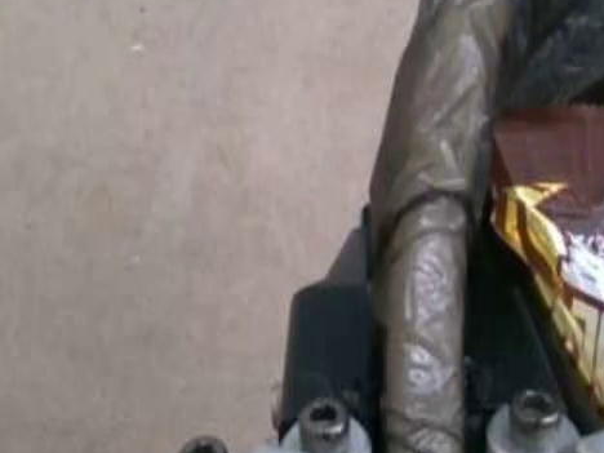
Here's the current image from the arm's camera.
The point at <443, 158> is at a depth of 4.9 in.
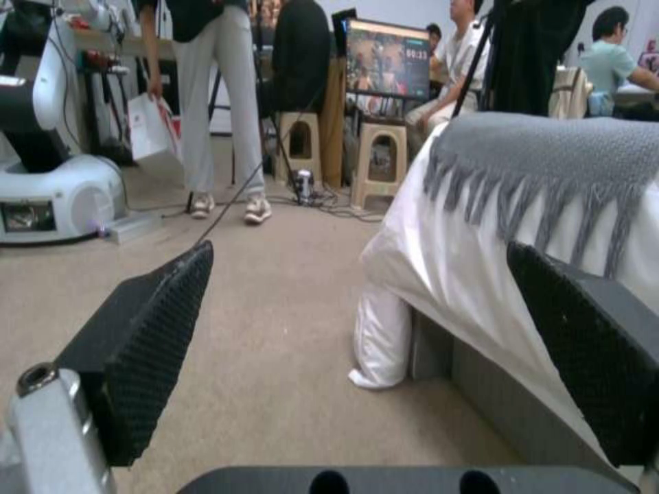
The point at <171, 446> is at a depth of 27.1 in.
